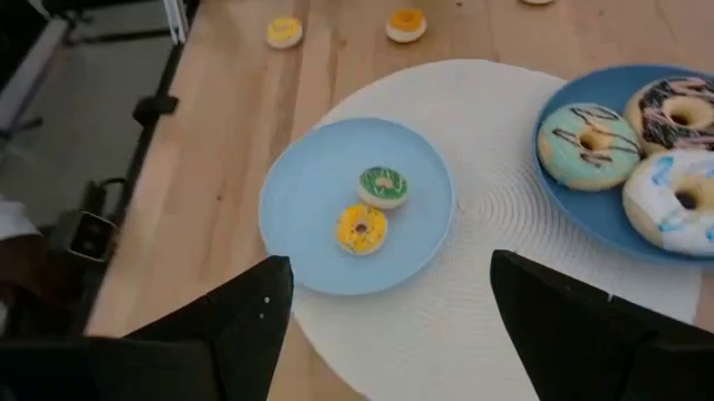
**Question:** At which pixel can you see a tiny green donut, and how far away, in centimeters? Answer "n/a" if you can't see it.
**Answer:** 383,186, 32.7 cm

**Question:** Point to a light blue plate, then give the depth in centimeters. Answer "n/a" if you can't see it.
**Answer:** 301,233, 34.9 cm

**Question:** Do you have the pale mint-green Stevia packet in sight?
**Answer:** no

**Question:** the depth at the tiny yellow donut at 362,227? I need it in centimeters. Number only. Answer "n/a" if you can't see it.
**Answer:** 32.4

